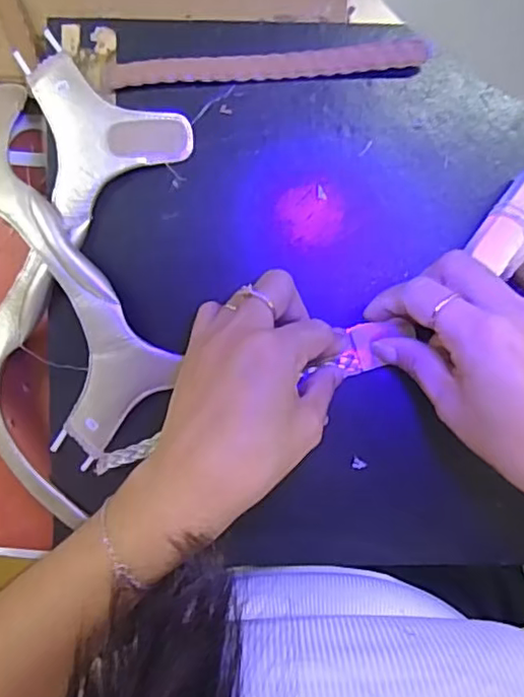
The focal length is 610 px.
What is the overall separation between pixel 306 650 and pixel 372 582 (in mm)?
110

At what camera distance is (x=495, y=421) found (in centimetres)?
27.8

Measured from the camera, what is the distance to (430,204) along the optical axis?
1.132ft

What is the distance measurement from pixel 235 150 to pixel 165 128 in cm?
4.0

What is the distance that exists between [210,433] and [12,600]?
0.136 metres

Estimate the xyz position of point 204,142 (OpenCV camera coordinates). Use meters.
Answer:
(-0.032, -0.113, 0.338)

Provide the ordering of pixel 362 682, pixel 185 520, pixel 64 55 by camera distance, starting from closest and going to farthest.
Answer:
pixel 362 682 < pixel 185 520 < pixel 64 55

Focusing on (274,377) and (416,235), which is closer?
(274,377)

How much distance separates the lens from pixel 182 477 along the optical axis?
0.269m

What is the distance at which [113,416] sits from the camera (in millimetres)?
350

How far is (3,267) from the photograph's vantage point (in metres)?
0.368

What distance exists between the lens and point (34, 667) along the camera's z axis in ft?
0.897

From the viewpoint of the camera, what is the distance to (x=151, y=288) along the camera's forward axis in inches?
13.46

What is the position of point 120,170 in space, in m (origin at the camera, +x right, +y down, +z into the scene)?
(-0.078, -0.097, 0.333)

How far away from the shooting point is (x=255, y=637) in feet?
0.803

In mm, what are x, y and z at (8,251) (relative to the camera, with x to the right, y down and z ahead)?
(-155, -59, 367)

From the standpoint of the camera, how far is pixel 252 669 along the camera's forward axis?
0.229 meters

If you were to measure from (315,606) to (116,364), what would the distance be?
168mm

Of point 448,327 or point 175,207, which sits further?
point 175,207

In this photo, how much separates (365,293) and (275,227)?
62mm

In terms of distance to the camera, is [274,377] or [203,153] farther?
[203,153]

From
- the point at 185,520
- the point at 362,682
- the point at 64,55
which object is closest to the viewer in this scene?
the point at 362,682

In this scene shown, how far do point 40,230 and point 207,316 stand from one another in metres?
0.103
